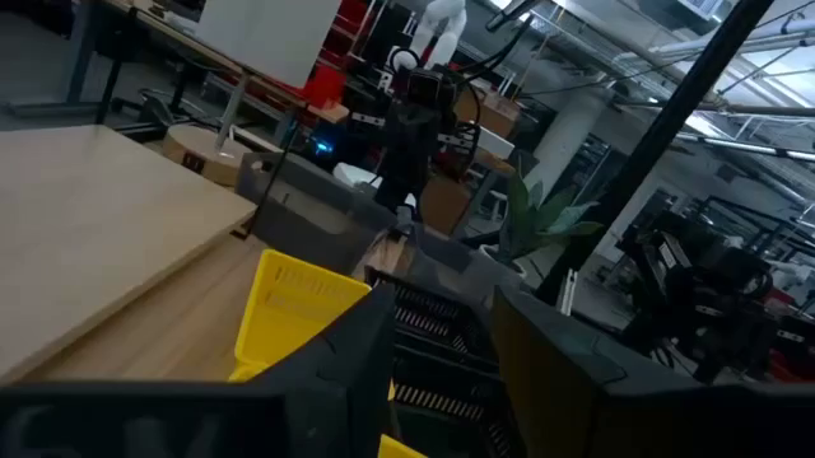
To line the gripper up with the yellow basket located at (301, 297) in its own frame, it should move 11.6 cm to the left and 13.6 cm down.
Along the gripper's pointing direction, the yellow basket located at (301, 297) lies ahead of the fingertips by 25.2 cm.
